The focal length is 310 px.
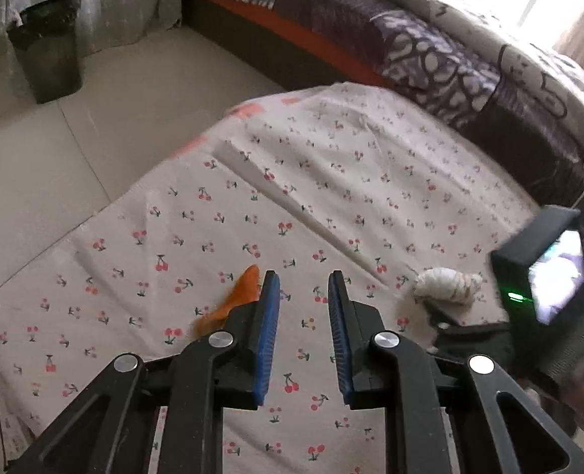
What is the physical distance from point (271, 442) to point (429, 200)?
332 millimetres

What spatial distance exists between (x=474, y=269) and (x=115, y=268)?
0.397 m

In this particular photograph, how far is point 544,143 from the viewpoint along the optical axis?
0.419 meters

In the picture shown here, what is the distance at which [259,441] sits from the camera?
0.701ft

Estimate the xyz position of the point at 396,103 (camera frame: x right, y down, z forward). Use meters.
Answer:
(0.178, -0.227, 0.476)

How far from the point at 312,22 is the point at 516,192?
575mm

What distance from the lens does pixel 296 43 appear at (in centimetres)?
66.7

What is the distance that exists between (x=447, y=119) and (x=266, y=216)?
1.448 feet

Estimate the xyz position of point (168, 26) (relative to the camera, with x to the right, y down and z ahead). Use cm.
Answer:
(-49.3, -79.3, 92.6)

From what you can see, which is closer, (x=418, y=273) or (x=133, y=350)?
(x=133, y=350)

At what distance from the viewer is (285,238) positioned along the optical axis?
31.0cm

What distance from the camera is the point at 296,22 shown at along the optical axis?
0.625 metres

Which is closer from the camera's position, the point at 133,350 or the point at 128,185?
the point at 133,350

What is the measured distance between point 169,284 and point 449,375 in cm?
24.5

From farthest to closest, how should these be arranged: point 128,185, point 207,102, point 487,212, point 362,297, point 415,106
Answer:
point 207,102 → point 128,185 → point 415,106 → point 487,212 → point 362,297

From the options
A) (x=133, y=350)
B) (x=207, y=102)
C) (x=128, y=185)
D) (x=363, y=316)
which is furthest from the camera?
(x=207, y=102)

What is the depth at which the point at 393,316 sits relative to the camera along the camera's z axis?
0.294 meters

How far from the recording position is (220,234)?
297 mm

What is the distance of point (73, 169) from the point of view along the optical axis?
1.917ft

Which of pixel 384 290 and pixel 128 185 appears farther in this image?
pixel 128 185

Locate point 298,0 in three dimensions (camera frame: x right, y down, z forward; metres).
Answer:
(0.009, -0.564, 0.588)

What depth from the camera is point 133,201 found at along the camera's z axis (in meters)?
0.290

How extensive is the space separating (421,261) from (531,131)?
0.384m
